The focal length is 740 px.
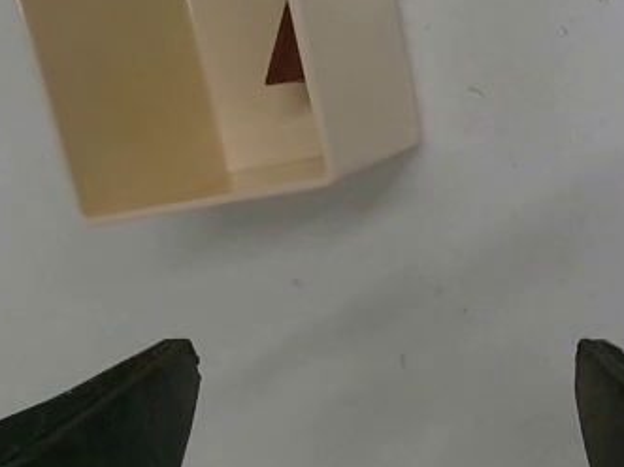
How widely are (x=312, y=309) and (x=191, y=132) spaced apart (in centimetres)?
7.2

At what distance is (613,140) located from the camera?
0.664ft

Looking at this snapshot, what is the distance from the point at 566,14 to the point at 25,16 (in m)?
0.14

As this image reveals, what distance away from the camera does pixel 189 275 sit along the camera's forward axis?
0.909 ft

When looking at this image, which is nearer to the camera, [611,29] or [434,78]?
[611,29]

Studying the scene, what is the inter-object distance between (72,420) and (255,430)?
0.605 ft

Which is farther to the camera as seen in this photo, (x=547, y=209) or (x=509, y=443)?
(x=509, y=443)

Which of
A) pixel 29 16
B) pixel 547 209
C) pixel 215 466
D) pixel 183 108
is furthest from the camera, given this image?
pixel 215 466

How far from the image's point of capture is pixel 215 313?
0.28m

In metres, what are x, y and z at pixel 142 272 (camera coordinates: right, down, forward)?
(-0.063, 0.015, 0.286)

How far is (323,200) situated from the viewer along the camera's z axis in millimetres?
247

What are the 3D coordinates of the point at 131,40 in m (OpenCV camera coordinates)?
(-0.050, -0.054, 0.218)

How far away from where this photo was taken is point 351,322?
0.25 meters

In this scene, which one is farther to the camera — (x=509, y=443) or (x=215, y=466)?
(x=215, y=466)

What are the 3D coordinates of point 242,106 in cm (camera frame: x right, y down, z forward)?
(-2.2, -4.2, 25.1)

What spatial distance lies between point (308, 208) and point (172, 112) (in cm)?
5.3

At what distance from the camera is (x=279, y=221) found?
0.838 feet

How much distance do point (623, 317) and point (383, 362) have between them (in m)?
0.08

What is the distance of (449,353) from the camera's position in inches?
9.43

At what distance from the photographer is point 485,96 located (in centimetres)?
21.6

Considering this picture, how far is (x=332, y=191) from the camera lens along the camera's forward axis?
244 millimetres

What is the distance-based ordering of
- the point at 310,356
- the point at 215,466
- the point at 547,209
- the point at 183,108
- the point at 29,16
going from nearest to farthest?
the point at 29,16
the point at 547,209
the point at 183,108
the point at 310,356
the point at 215,466

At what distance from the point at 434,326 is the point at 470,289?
0.061 feet
